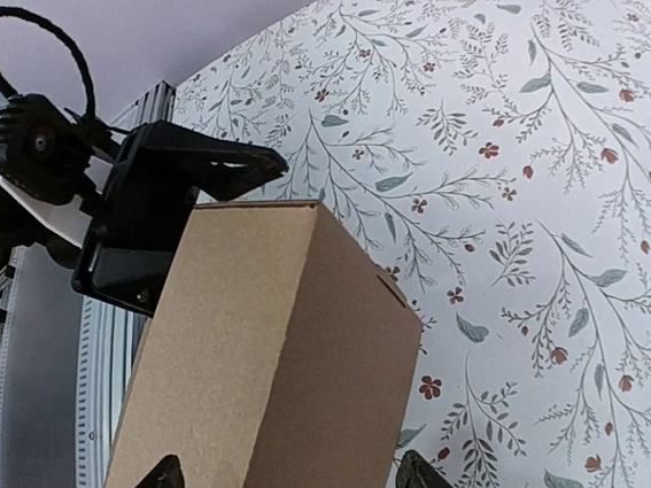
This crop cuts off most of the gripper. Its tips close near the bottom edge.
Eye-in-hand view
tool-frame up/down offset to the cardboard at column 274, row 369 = 0.012 m up
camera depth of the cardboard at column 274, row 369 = 0.116 m
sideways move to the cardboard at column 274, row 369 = 0.004 m to the left
